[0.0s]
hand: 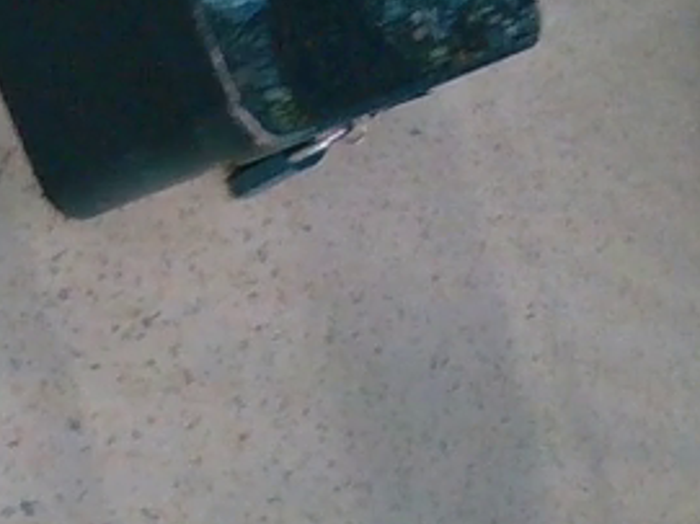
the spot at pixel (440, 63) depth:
296 mm
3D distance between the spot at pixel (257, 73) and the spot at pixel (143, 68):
27 mm
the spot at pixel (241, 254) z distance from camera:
323 mm
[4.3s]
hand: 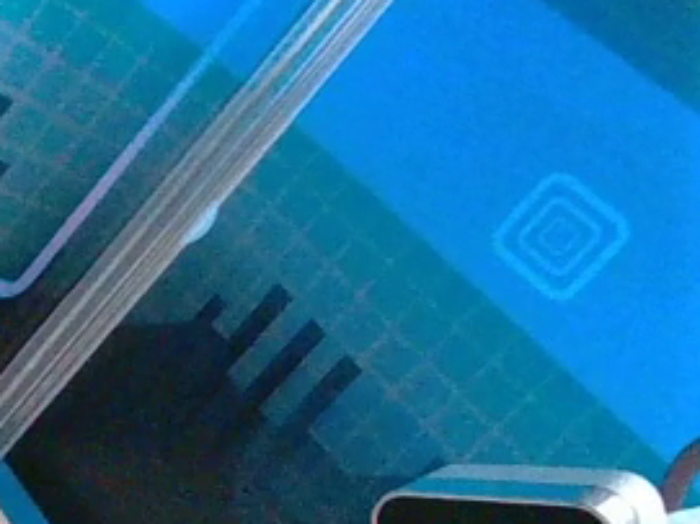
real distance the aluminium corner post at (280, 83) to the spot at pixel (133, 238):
184 mm
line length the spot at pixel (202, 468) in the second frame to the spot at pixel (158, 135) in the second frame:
281 mm
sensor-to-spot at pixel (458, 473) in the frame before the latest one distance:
393 mm
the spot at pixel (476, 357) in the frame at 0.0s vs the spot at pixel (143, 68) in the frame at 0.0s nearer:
The spot at pixel (143, 68) in the frame at 0.0s
